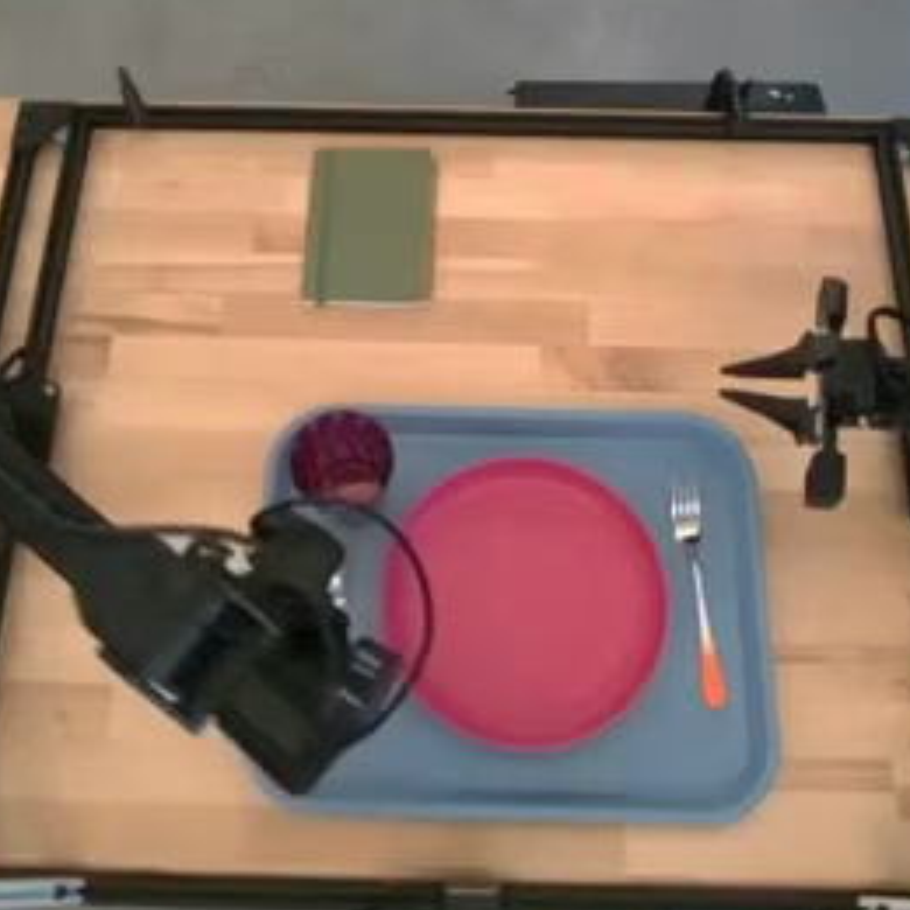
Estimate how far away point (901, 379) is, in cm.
88.1
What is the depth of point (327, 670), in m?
0.773
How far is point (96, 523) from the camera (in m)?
0.632
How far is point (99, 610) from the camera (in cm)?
61.8
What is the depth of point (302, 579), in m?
0.756
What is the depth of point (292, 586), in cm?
75.6
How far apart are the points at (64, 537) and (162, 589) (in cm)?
6.3
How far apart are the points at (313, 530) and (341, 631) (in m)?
0.078
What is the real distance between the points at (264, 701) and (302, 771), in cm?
4.7
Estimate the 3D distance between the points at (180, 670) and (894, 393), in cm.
57.7
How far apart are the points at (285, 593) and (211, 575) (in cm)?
12.2
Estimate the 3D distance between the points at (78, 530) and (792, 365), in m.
0.577
